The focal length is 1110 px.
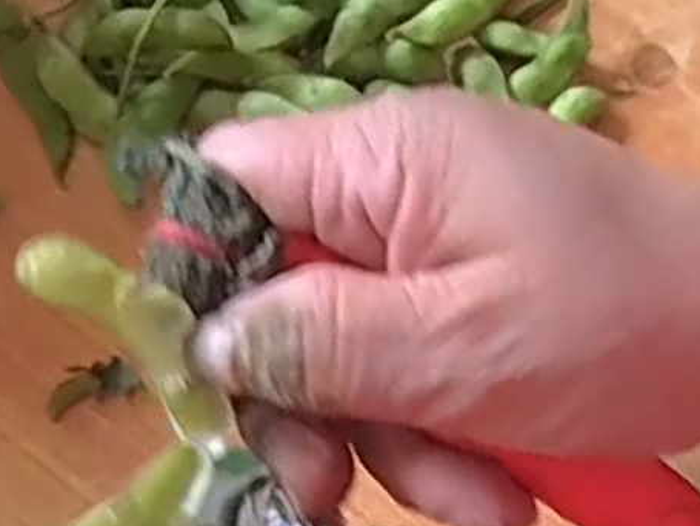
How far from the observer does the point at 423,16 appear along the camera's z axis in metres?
0.301

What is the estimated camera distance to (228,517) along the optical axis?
209mm

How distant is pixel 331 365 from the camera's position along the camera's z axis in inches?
7.04

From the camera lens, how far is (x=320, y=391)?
0.591 feet

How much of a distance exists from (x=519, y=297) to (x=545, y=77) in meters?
0.140

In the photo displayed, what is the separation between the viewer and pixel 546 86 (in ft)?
0.996

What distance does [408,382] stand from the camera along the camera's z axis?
0.179 meters

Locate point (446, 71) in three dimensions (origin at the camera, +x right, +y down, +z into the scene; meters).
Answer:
(0.027, -0.052, 0.306)

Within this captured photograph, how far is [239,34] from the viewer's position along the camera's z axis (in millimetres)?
296

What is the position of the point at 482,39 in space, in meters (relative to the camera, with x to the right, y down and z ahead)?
(0.036, -0.061, 0.307)

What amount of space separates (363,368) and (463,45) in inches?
5.99

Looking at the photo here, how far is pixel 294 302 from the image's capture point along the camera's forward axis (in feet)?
0.595

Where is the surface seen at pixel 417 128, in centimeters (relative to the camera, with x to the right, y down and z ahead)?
(1.2, -2.2, 18.8)

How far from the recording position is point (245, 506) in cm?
20.9

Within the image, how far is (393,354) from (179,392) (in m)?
0.044

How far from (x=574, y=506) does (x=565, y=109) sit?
0.119m

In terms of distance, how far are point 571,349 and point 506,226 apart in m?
0.023
